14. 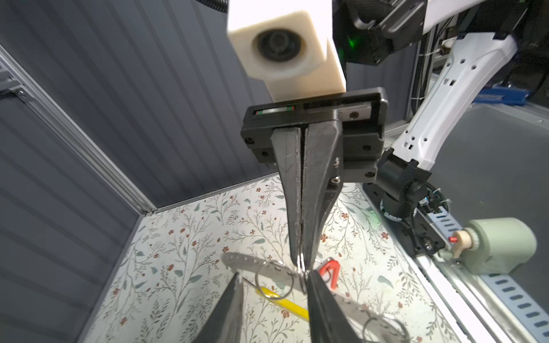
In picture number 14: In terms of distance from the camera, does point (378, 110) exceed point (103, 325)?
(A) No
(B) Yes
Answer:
(A)
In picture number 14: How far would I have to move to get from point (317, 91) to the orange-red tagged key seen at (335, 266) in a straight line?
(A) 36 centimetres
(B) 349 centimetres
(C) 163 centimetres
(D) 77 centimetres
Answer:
(A)
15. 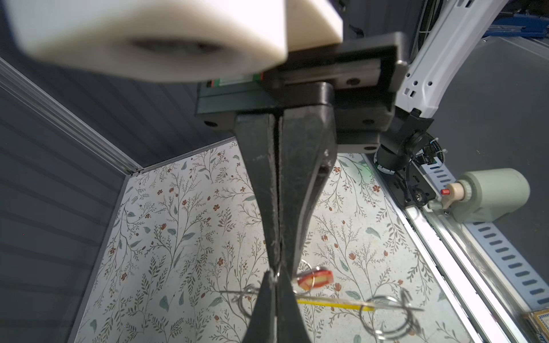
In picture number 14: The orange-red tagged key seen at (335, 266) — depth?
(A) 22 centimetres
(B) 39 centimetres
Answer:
(B)
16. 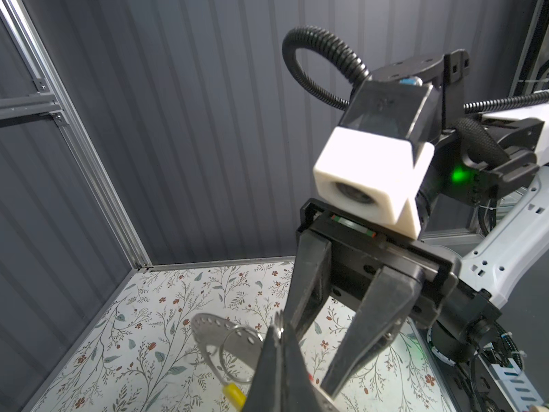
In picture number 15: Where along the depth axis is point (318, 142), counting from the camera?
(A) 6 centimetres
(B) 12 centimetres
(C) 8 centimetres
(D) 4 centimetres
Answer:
(C)
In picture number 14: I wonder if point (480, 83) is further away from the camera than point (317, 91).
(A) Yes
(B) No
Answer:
(A)
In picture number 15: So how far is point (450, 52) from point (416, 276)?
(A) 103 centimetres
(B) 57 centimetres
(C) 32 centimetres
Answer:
(C)
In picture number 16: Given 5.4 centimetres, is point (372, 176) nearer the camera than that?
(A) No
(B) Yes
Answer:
(A)
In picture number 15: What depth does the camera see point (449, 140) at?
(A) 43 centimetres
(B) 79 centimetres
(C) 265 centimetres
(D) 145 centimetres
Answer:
(A)
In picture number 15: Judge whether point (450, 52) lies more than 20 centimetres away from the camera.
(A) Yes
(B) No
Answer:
(A)
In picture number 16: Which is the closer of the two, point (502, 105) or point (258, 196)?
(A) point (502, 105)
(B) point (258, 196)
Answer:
(A)
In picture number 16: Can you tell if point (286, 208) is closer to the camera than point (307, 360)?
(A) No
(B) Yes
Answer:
(A)
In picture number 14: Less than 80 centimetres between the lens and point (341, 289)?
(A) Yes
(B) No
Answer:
(A)
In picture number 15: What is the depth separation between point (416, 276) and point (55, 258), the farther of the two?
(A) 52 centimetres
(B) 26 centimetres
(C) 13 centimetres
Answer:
(C)
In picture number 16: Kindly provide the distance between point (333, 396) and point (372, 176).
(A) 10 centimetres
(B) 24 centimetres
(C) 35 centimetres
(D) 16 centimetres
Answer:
(A)
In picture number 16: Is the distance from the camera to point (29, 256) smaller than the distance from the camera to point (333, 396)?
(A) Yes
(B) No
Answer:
(B)
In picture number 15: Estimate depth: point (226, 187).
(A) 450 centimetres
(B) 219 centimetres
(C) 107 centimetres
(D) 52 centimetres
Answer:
(D)
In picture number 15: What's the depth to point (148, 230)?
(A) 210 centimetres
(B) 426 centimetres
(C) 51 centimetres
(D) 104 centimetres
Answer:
(C)
